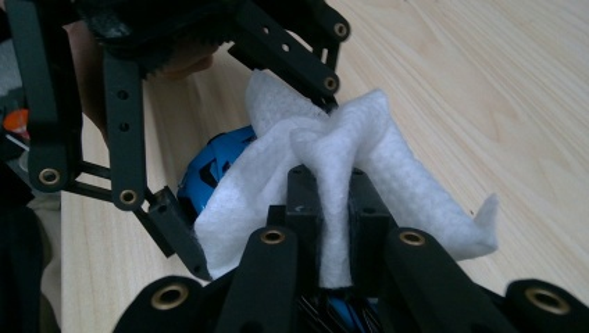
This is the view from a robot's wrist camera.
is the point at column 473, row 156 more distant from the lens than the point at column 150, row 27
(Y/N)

Y.

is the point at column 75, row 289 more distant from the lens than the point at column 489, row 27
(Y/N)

N.

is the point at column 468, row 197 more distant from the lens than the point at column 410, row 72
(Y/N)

N.

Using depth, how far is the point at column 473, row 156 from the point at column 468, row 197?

Around 2.7cm.

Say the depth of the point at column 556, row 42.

Around 21.3cm.

